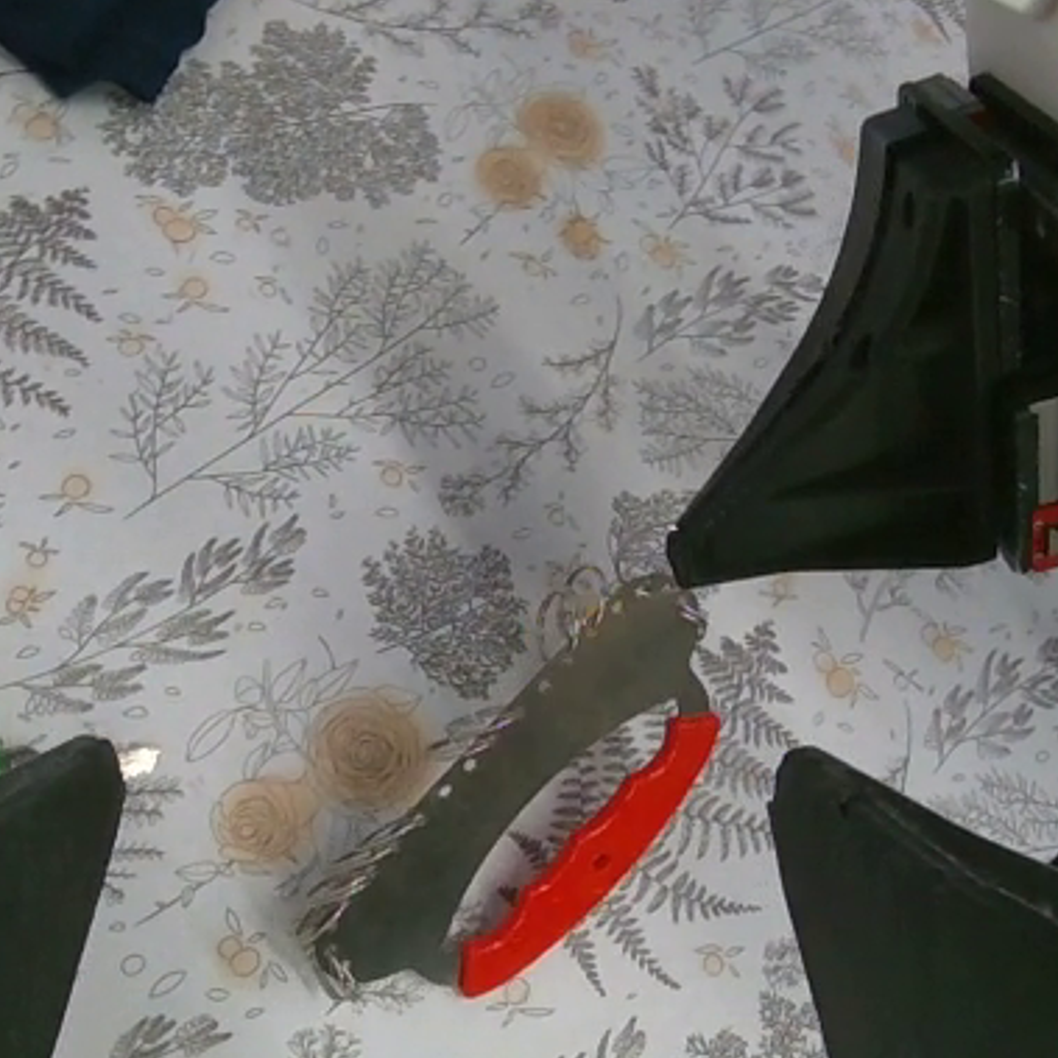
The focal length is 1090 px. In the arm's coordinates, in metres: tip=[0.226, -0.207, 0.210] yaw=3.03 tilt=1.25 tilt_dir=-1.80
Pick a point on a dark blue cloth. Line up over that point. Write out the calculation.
Dark blue cloth: pixel (82, 15)
Where the gripper would land: (221, 912)
Offset right in the image ≈ -0.075 m
Offset up in the image ≈ 0.299 m
Image right, in the arm's axes = (cos(yaw), sin(yaw)) = (cos(3.03), sin(3.03)) = (-0.994, 0.111)
Image up, in the arm's axes = (-sin(yaw), cos(yaw)) = (-0.111, -0.994)
Move = offset right * image right + offset up * image up = -0.075 * (-0.994, 0.111) + 0.299 * (-0.111, -0.994) = (0.041, -0.306) m
Goal = tip + move = (0.226, -0.207) + (0.041, -0.306) = (0.267, -0.513) m
Distance to move = sqrt(0.041^2 + (-0.306)^2) = 0.309 m
Lined up before the move (within 0.02 m)? 0.309 >= 0.02, so no
